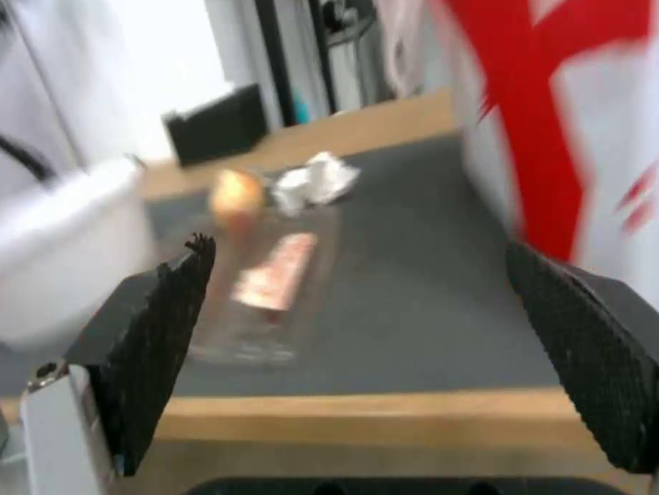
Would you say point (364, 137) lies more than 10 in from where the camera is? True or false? True
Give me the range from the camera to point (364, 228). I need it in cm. 39.7 cm
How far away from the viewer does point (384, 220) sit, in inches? 15.7 in
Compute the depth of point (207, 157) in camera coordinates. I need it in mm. 849 mm
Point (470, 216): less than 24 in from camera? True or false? True
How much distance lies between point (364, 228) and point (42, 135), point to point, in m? 1.139 m
